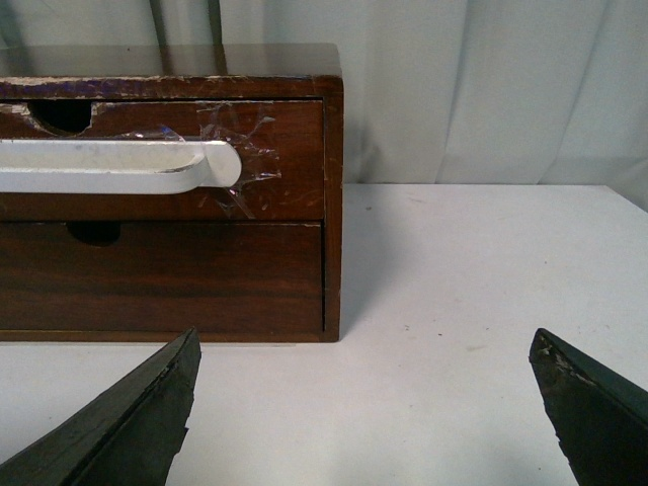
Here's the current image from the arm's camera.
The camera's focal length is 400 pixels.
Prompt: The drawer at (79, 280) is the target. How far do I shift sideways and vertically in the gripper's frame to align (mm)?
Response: Left by 199 millimeters; down by 109 millimeters

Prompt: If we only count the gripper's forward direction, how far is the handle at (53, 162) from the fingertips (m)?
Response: About 0.170 meters

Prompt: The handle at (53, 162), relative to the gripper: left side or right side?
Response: Left

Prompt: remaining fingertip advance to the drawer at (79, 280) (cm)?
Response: About 18.0 centimeters

